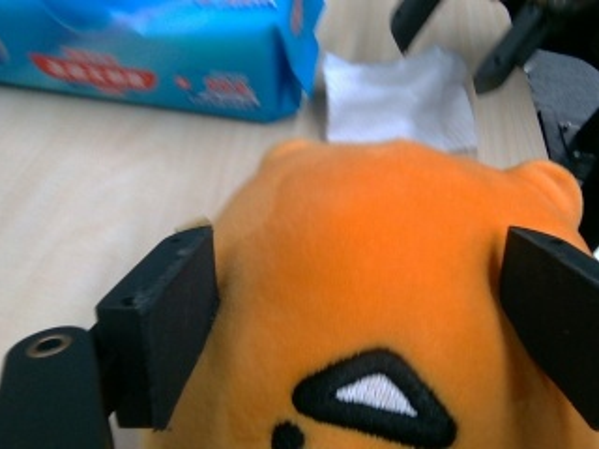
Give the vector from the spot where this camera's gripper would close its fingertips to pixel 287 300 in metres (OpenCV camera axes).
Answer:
(-0.019, 0.010, -0.021)

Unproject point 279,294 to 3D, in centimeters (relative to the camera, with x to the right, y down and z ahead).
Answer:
(-0.4, 1.6, 9.3)

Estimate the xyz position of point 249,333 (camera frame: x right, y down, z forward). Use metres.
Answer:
(-0.011, 0.024, 0.090)

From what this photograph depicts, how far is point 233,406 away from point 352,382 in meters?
0.026

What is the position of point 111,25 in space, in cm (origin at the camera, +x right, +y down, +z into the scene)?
(-8.8, -9.4, 19.5)

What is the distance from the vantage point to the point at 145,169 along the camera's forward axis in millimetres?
217

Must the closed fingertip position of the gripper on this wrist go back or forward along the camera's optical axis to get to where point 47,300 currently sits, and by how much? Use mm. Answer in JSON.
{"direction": "forward", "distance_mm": 60}

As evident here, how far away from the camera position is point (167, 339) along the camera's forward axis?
0.071 metres

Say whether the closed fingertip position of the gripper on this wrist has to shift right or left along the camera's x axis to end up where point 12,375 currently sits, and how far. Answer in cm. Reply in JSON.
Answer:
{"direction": "left", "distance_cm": 5.5}

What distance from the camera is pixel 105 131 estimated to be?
0.228m

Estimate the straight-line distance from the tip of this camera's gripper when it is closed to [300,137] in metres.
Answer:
0.143

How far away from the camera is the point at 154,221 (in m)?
0.200

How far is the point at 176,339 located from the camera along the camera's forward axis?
0.074 m

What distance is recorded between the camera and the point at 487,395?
0.081 m

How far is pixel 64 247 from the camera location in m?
0.187

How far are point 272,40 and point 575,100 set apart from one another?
1634 mm

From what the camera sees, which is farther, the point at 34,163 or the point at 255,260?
the point at 34,163

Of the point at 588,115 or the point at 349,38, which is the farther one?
the point at 588,115

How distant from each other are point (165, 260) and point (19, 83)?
21.5cm

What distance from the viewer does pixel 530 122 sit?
278 mm

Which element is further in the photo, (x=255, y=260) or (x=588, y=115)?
(x=588, y=115)

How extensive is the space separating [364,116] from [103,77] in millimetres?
143

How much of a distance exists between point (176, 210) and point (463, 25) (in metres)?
0.295

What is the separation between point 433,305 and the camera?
0.088 metres

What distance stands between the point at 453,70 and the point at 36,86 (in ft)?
0.799

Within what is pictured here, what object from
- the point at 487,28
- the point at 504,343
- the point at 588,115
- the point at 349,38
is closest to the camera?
the point at 504,343

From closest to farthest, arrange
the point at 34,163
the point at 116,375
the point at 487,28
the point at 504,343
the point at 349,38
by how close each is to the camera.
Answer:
the point at 116,375, the point at 504,343, the point at 34,163, the point at 349,38, the point at 487,28
